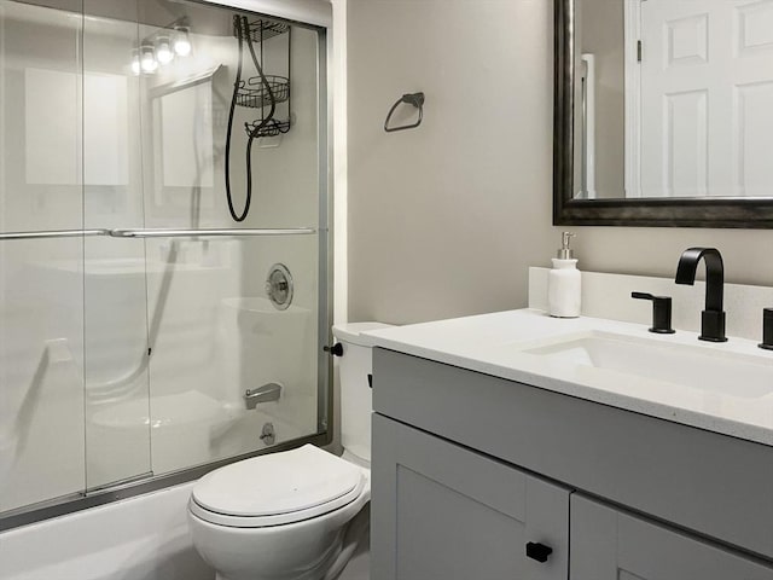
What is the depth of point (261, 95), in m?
2.242
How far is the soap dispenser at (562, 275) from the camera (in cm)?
156.5
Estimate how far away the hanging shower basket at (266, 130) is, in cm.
225.6
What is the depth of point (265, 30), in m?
2.219
